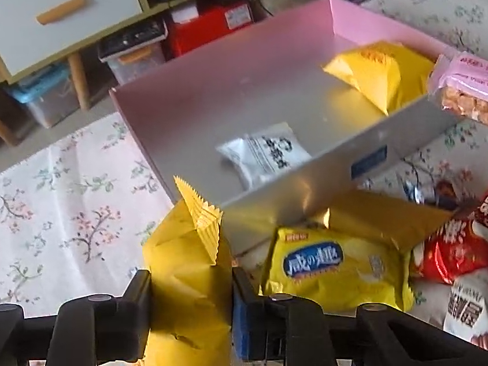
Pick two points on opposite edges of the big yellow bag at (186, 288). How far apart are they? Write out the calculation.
True span ~ 2.4 cm
Edge pixels: (151, 286), (231, 291)
Span in pixels = sqrt((231 - 151)**2 + (291 - 286)**2) = 80 px
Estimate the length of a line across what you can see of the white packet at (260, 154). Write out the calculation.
True span ~ 4.8 cm
Edge pixels: (236, 167), (295, 137)
Span in pixels = sqrt((295 - 236)**2 + (167 - 137)**2) = 66 px
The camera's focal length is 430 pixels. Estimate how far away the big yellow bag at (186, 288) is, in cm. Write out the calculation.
Distance from the camera = focal length * true span / span in pixels = 430 * 2.4 / 80 = 12.9 cm
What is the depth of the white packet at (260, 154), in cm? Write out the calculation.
Distance from the camera = focal length * true span / span in pixels = 430 * 4.8 / 66 = 31.3 cm
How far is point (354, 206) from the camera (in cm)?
24.7
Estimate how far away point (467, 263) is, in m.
0.17
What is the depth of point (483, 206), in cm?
20.4
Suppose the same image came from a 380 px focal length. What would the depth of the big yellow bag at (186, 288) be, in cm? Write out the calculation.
Distance from the camera = focal length * true span / span in pixels = 380 * 2.4 / 80 = 11.4 cm
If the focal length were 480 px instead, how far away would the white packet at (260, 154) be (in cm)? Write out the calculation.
Distance from the camera = focal length * true span / span in pixels = 480 * 4.8 / 66 = 34.9 cm
